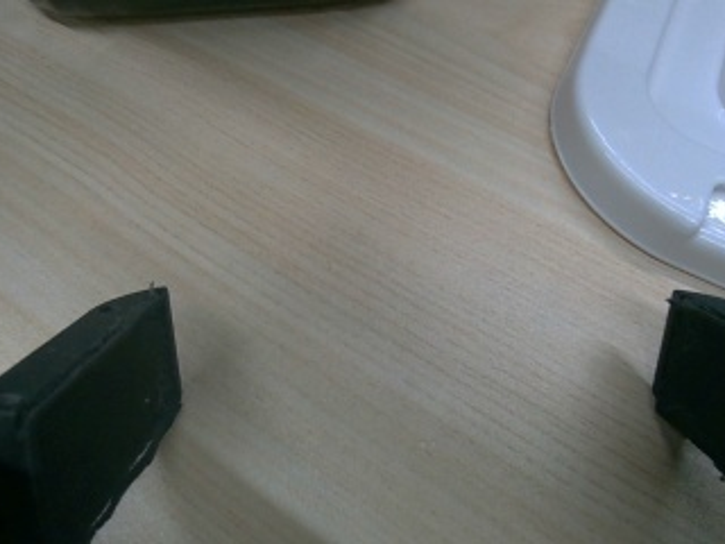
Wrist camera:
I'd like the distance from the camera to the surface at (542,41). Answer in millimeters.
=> Somewhere near 143 mm.
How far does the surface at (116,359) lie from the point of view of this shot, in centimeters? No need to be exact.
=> 7 cm.
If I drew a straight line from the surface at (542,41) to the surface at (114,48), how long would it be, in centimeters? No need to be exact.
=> My estimate is 13 cm.
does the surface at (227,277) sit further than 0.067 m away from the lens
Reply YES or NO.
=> YES
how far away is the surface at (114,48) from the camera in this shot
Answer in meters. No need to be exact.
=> Roughly 0.14 m.
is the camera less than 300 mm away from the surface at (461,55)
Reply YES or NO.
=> YES
